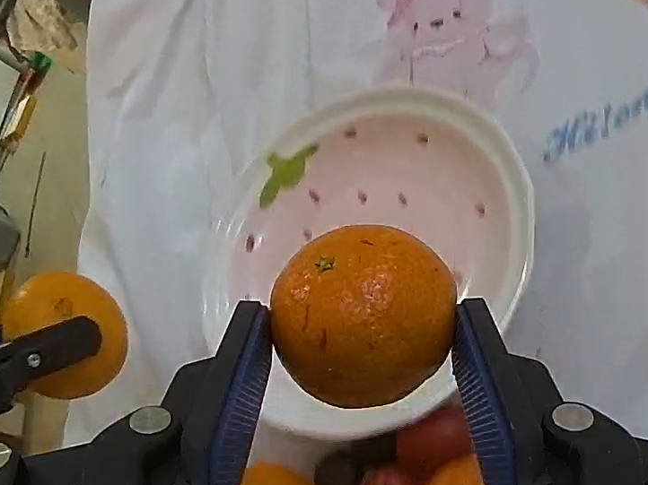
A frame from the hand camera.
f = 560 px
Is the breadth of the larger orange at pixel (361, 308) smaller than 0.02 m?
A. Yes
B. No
B
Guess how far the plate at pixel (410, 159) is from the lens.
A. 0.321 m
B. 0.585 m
A
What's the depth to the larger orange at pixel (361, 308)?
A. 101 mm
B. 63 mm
A
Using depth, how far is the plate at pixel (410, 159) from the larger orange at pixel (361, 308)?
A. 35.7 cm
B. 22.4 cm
B
